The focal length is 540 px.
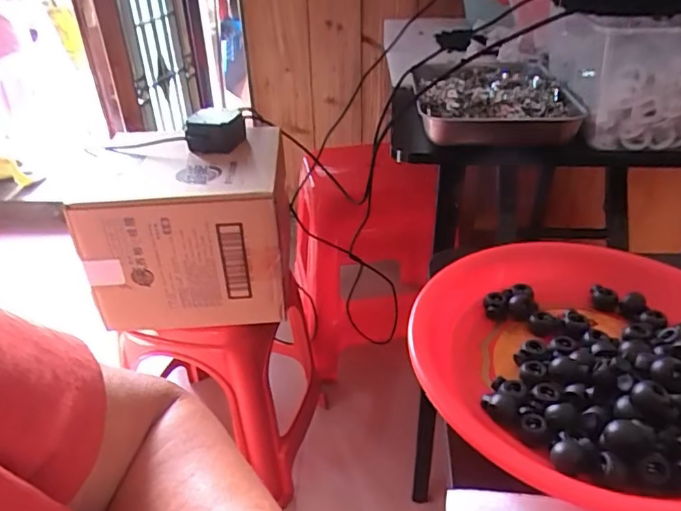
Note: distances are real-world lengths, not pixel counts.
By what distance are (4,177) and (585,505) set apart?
2143 mm

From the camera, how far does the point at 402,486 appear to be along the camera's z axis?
43.88 inches

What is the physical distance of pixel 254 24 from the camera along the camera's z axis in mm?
1456

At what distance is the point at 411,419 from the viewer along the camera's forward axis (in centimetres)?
112.6

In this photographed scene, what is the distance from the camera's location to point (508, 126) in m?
0.654

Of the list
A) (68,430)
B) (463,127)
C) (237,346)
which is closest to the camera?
(68,430)

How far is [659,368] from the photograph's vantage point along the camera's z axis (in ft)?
1.000

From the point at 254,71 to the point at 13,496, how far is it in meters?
1.461

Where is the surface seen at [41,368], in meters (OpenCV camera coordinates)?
(-0.135, 0.051, 0.245)

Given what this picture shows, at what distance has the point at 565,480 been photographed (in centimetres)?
26.7

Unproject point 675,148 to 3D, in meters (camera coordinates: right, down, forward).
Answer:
(0.401, -0.128, 0.651)

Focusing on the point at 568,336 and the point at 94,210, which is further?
the point at 94,210

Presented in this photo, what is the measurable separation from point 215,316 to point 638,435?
0.659 metres

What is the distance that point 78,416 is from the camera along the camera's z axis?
249mm

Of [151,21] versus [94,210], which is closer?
[94,210]

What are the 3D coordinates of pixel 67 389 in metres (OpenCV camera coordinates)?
(-0.126, 0.062, 0.251)

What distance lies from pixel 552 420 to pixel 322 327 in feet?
3.201

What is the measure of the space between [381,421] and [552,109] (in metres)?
0.754

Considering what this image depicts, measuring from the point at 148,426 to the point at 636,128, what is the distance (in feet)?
2.032

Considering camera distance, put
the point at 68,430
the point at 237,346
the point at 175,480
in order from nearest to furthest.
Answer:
the point at 68,430, the point at 175,480, the point at 237,346

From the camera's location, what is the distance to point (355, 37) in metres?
1.307

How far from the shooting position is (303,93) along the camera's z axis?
1.491 metres

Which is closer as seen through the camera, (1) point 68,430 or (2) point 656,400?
(1) point 68,430
